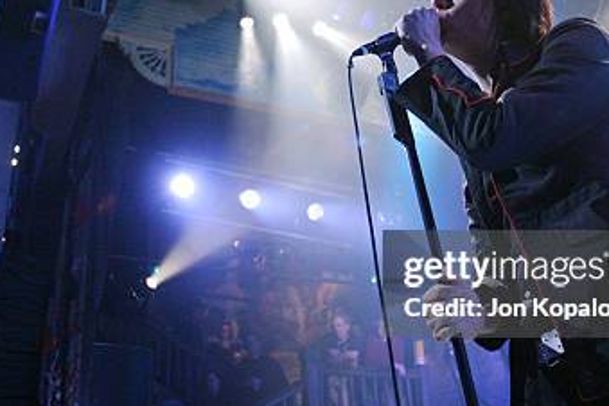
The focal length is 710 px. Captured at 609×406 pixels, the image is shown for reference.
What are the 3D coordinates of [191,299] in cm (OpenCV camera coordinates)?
(-158, 133, 1000)

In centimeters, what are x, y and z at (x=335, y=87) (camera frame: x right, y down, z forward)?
(44, -166, 1015)

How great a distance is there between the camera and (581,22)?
1451 millimetres

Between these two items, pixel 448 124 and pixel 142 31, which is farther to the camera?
pixel 142 31

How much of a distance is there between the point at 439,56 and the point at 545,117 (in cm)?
29

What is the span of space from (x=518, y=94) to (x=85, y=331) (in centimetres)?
592

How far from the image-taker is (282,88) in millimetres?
9671

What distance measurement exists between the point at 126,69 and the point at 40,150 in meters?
1.58

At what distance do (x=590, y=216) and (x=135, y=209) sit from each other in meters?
8.05

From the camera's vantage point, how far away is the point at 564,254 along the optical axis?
4.36ft

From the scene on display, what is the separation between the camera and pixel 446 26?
165cm

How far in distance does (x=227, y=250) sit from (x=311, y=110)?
2.45m

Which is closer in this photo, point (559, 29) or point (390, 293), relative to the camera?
point (559, 29)

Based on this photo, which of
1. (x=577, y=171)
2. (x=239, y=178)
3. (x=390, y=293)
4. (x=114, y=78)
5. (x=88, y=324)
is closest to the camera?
(x=577, y=171)

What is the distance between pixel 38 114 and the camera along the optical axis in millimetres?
7256

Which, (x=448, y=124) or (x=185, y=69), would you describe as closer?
(x=448, y=124)

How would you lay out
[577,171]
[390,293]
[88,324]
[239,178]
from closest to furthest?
[577,171], [390,293], [88,324], [239,178]

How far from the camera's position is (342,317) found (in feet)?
34.0

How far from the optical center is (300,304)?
10505 millimetres

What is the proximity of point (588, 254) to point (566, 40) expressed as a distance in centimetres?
42

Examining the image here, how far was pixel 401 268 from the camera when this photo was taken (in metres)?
2.02

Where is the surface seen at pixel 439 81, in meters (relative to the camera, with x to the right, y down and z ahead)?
(0.27, -0.25, 1.44)

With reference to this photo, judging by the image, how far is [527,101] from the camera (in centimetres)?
129
